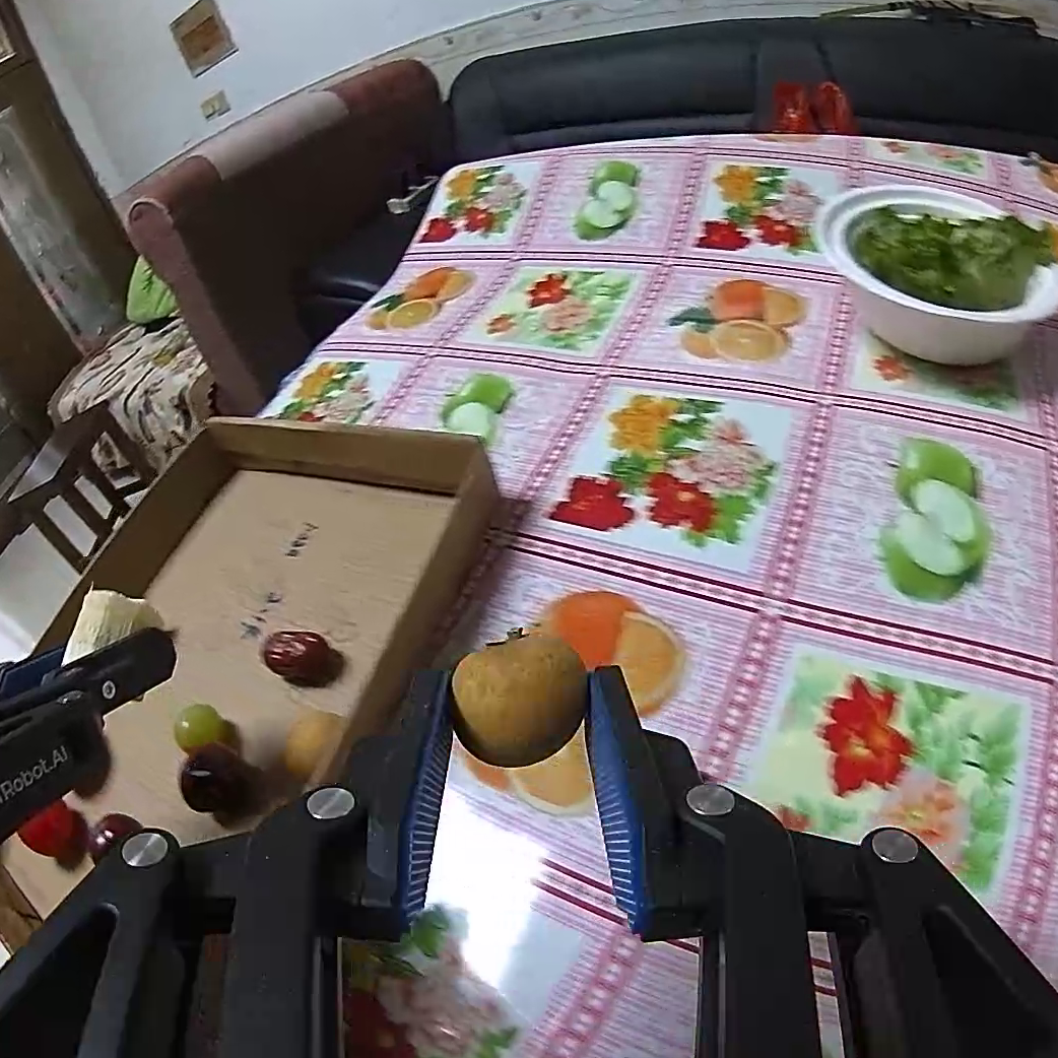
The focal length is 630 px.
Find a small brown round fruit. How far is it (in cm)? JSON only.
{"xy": [523, 687], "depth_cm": 11.0}
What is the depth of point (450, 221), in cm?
49.7
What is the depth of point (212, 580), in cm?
30.8
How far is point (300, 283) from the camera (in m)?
1.340
